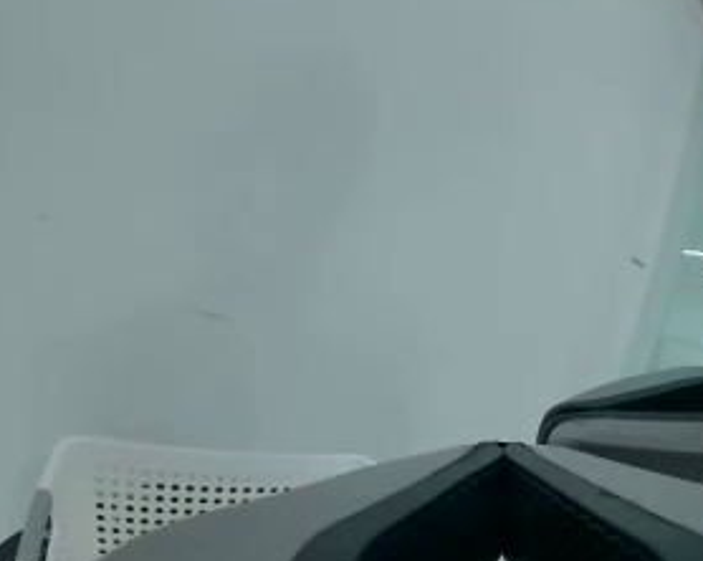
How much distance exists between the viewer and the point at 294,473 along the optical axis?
465mm

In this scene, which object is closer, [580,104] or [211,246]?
[211,246]

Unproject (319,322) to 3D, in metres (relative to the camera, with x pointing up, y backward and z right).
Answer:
(-0.073, -0.701, -0.056)

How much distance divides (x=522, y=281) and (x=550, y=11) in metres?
0.677

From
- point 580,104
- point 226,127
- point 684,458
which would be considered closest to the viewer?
point 684,458

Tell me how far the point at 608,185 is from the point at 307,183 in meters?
0.790

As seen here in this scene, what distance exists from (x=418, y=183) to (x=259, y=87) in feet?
1.060

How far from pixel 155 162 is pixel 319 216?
10.59 inches

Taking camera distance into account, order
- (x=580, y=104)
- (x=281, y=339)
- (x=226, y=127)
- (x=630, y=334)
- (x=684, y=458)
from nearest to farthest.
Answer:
(x=684, y=458), (x=226, y=127), (x=281, y=339), (x=580, y=104), (x=630, y=334)

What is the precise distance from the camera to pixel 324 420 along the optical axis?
2.404ft

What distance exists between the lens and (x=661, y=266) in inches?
38.78

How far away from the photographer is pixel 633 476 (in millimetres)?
69

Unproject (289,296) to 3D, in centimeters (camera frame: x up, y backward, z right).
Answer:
(-2.8, -67.8, -10.5)

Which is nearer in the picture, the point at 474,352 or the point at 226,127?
the point at 226,127

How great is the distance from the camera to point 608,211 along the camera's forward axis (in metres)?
0.867

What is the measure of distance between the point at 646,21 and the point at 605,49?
0.927ft

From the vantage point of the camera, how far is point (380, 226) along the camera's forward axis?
2.299ft

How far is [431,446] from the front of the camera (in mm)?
815

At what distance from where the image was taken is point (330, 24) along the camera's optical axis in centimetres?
60.0

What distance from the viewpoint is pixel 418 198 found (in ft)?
2.327

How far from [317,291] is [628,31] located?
1122mm

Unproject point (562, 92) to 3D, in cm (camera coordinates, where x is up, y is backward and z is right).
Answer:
(46.4, -75.1, 48.0)

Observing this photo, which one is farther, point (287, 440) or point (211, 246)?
point (287, 440)
